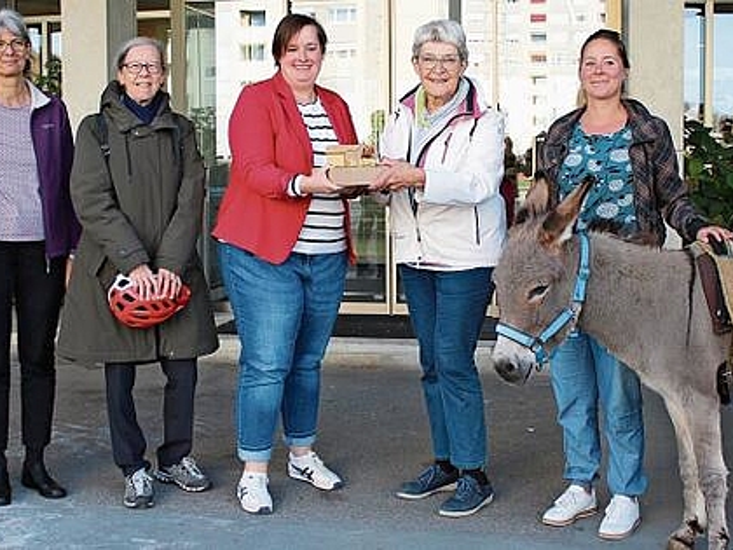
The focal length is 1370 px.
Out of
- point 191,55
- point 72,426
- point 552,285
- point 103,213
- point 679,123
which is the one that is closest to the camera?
point 552,285

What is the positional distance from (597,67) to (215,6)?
7.43 meters

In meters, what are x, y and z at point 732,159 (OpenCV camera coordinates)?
(2.83, -0.89, 10.54)

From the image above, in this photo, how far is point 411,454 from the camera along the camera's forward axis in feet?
23.5

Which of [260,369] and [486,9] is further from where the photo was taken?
[486,9]

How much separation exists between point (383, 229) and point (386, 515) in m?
6.06

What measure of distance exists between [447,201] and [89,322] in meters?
1.67

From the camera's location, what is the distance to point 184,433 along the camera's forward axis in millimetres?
6271

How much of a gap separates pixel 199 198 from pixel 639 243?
192 centimetres

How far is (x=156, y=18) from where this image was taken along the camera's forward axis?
1314 centimetres

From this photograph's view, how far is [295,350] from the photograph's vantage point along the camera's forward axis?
6.13 meters

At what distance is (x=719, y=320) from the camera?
5033 millimetres

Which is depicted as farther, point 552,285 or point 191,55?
point 191,55

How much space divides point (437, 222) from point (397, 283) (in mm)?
6112

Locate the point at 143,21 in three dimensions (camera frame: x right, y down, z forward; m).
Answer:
(-2.13, -2.43, 13.23)

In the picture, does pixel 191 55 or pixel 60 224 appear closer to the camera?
pixel 60 224

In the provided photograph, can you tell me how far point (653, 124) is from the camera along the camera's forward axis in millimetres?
5421

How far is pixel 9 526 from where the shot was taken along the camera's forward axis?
5768mm

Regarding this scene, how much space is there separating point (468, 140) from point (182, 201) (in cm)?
127

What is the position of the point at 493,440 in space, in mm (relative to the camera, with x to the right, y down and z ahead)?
(692, 906, 7488)

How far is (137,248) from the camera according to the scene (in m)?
5.76

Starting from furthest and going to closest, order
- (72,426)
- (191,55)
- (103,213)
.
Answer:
1. (191,55)
2. (72,426)
3. (103,213)

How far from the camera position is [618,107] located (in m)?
5.46
